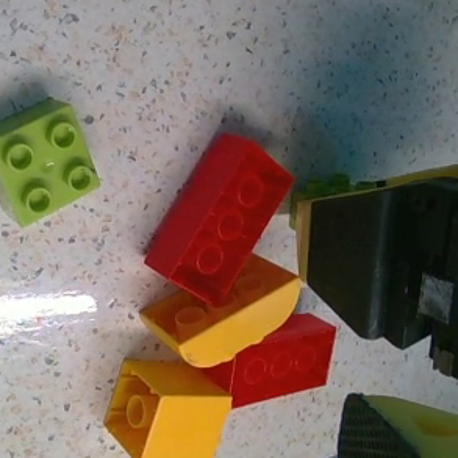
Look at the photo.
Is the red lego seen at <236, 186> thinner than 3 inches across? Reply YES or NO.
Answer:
YES
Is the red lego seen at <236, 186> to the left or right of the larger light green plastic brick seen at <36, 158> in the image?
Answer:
right
